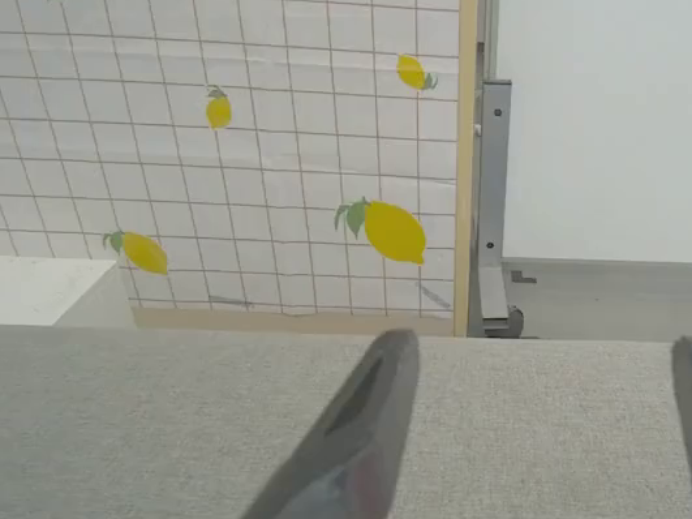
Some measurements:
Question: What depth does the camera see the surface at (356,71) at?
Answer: The distance between the lens and the surface at (356,71) is 78.9 cm.

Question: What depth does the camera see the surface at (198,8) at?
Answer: The distance between the lens and the surface at (198,8) is 79.6 cm.

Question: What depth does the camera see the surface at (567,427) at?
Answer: The distance between the lens and the surface at (567,427) is 30.1 cm.

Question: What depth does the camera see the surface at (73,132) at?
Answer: The distance between the lens and the surface at (73,132) is 90.0 cm.

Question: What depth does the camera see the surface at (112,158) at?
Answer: The distance between the lens and the surface at (112,158) is 90.7 cm.

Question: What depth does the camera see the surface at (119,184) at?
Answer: The distance between the lens and the surface at (119,184) is 92.2 cm.

